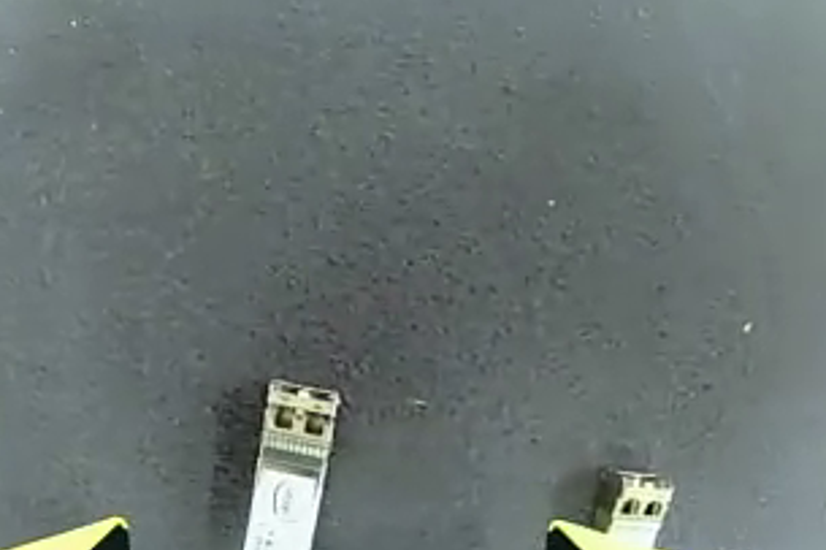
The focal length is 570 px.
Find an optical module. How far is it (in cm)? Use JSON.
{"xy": [285, 540], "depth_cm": 11.4}
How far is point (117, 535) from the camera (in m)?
0.101
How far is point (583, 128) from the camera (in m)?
0.120
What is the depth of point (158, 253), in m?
0.123
